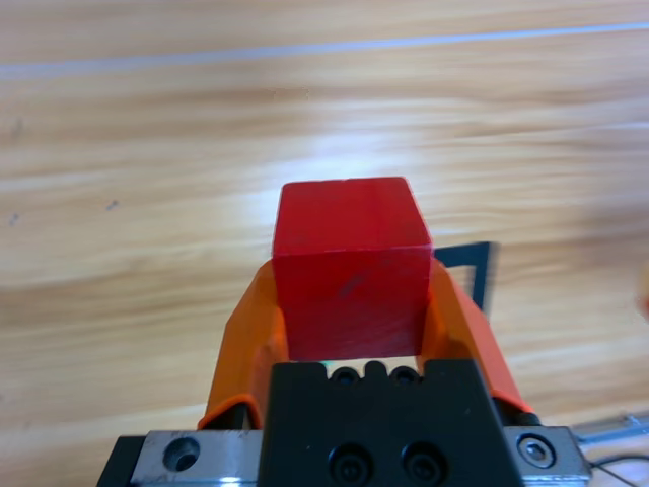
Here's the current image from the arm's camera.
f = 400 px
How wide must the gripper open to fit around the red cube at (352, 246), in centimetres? 3.9 centimetres
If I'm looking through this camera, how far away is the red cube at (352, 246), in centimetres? 9.9 centimetres
